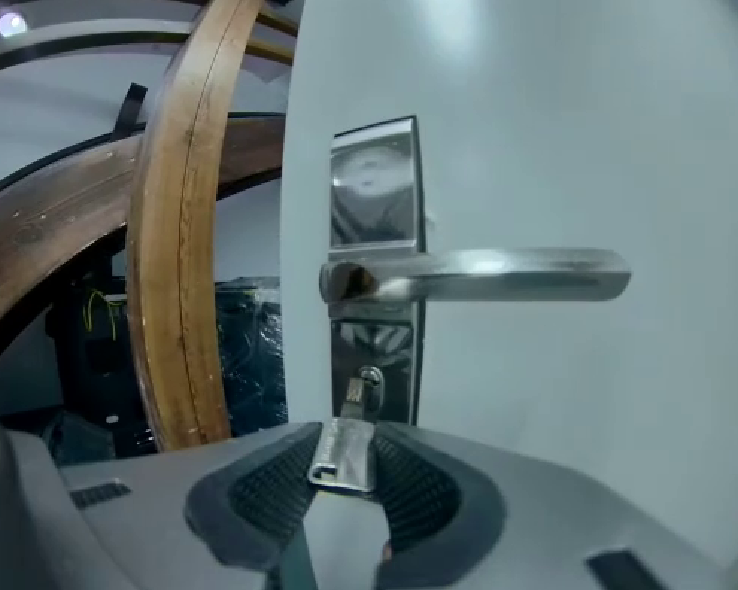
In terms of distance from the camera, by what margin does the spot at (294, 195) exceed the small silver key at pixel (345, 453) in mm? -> 94 millimeters behind.
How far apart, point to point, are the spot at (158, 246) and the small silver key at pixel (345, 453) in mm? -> They're about 433 millimeters apart.
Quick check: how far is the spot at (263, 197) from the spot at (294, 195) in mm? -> 2320 millimeters or so.
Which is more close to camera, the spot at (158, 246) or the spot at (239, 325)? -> It's the spot at (158, 246).
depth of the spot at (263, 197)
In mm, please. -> About 2064 millimeters.
